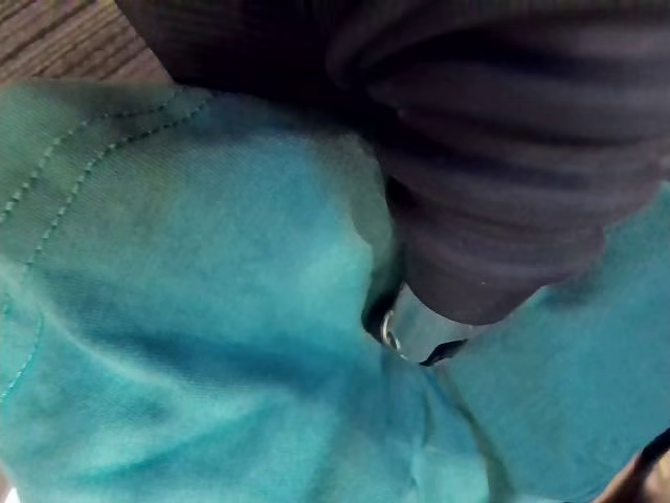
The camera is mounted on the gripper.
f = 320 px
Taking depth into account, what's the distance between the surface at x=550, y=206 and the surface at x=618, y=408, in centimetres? Estimated: 8.2 cm.
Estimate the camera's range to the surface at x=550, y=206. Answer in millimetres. Close to 61 mm.
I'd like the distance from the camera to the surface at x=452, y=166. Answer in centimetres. Approximately 5.8 cm.
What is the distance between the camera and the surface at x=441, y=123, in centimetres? That's 6.1 cm.
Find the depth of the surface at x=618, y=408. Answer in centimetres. Maybe 10.0 cm.
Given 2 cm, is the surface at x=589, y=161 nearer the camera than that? No.
